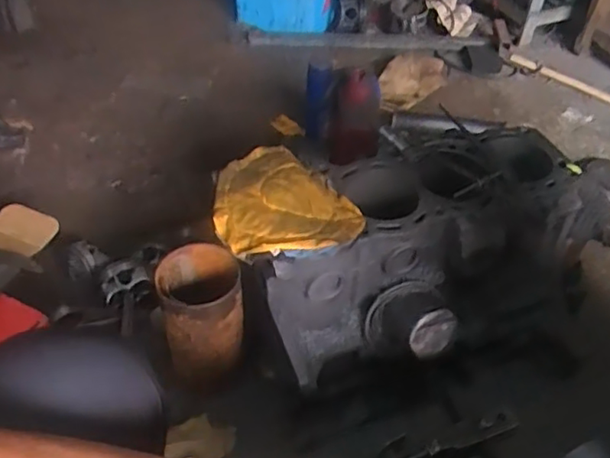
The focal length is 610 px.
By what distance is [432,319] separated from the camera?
654mm

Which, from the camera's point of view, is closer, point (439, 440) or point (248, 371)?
point (439, 440)

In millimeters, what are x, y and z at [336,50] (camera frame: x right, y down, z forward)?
(75, -412, 1420)

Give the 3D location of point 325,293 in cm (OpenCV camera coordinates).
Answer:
(2.3, 7.2, 67.6)

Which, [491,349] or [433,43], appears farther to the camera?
[433,43]

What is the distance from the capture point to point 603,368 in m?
0.821

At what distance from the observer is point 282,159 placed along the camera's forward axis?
2.312 ft

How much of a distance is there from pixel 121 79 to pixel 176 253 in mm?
705

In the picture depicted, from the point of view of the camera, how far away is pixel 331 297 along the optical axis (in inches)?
27.08

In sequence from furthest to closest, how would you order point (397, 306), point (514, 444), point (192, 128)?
point (192, 128)
point (514, 444)
point (397, 306)

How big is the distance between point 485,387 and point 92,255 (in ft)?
1.945

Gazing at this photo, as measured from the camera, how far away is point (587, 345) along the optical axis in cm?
82.7

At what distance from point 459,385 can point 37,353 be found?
593mm

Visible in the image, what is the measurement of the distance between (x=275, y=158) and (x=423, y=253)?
201mm

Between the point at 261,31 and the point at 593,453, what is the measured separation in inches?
46.78

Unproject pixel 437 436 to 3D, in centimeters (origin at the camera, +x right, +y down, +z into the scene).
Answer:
(16.4, 25.5, 74.1)

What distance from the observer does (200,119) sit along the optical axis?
4.158ft

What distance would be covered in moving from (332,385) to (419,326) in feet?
0.524

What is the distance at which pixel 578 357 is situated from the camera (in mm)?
827

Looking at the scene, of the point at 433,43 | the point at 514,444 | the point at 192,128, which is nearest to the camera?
the point at 514,444

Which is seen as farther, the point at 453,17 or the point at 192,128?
the point at 453,17

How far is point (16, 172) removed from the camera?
44.47 inches

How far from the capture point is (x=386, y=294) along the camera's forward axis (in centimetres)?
70.3
